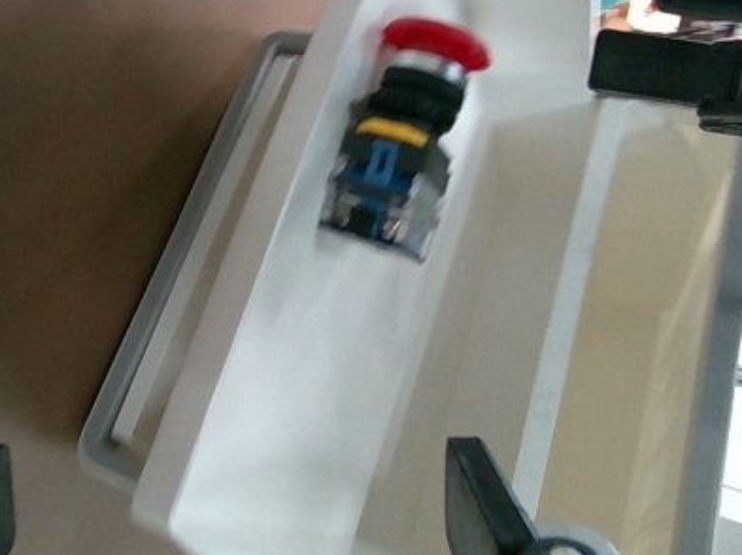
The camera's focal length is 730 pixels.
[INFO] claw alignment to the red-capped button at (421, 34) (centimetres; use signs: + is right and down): +7, -11
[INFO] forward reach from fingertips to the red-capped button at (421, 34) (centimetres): 14
